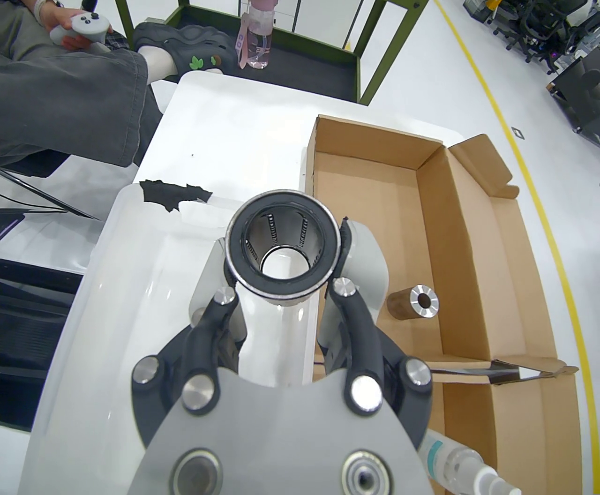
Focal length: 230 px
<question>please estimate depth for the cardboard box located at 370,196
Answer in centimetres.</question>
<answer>The estimated depth of the cardboard box located at 370,196 from the camera is 36 cm.</answer>
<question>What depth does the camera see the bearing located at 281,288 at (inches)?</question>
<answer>The depth of the bearing located at 281,288 is 4 in.</answer>
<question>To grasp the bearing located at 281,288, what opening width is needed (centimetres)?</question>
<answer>The span of the bearing located at 281,288 from edge to edge is 6 cm.</answer>
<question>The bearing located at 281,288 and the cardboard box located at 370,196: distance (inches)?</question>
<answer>The real-world distance between the bearing located at 281,288 and the cardboard box located at 370,196 is approximately 12 in.</answer>
